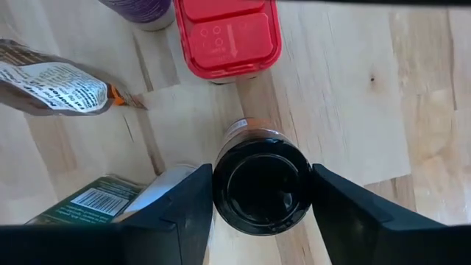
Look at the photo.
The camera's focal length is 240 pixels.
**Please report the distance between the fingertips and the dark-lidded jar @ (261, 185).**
0.7 in away.

